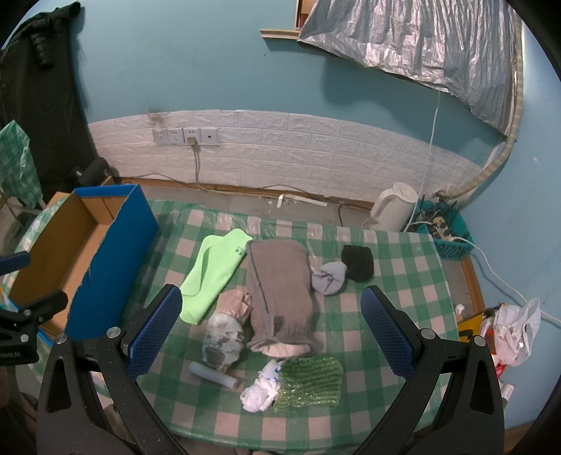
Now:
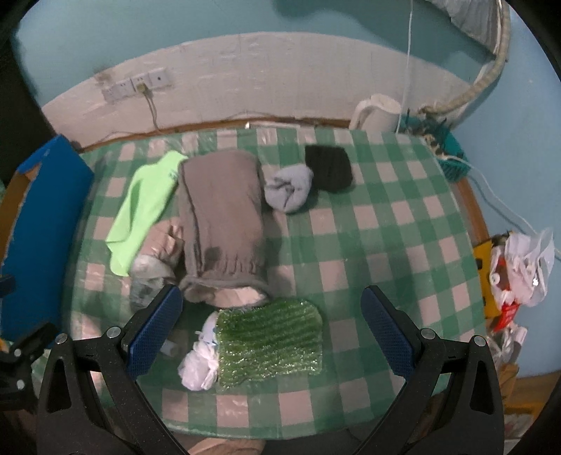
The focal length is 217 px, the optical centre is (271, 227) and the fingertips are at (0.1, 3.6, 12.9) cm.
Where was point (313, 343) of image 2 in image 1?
[335, 384]
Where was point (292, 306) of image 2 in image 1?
[325, 359]
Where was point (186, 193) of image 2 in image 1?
[254, 270]
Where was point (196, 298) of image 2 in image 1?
[258, 349]
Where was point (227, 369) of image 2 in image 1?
[283, 395]
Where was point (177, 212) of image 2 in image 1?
[243, 282]
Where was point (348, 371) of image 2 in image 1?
[357, 405]
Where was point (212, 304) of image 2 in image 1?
[267, 354]
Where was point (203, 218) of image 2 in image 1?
[269, 293]
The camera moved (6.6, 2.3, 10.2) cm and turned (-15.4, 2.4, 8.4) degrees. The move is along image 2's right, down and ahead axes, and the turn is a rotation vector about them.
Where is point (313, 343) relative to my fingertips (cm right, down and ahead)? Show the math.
Same point in image 1: (335, 384)
Lens distortion: too large to triangulate
Estimated depth ~ 18.8 cm
Right of the camera ~ 4.1 cm
Down from the camera ~ 11.5 cm
From the fingertips = (right, down, depth) - fingertips = (4.1, 11.5, 18.8) - (0.1, 3.6, 12.9) = (4.0, 7.9, 5.9) cm
Between the fingers? no
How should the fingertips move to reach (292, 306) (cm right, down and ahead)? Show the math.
Same point in image 1: (325, 359)
Lens distortion: too large to triangulate
Estimated depth ~ 20.2 cm
Right of the camera ~ 2.1 cm
Down from the camera ~ 7.7 cm
From the fingertips = (right, down, depth) - fingertips = (2.1, 7.7, 20.2) - (0.1, 3.6, 12.9) = (2.0, 4.1, 7.3) cm
Between the fingers? no
